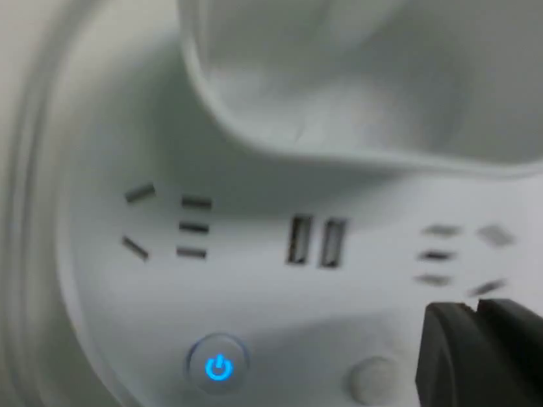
- Give the depth of point (192, 366) relative to the camera. [mm] Digits only.
= 160
- Give the pixel coordinates of a plain round button. Answer "unknown" if you can't see it.
= (373, 380)
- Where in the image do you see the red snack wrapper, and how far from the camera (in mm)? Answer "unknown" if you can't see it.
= unknown
